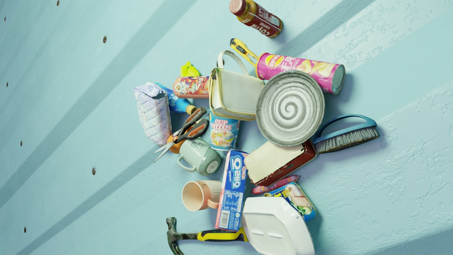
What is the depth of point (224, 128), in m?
0.866
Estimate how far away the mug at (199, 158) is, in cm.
95.7
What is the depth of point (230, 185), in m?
0.828
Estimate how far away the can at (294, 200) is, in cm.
76.7
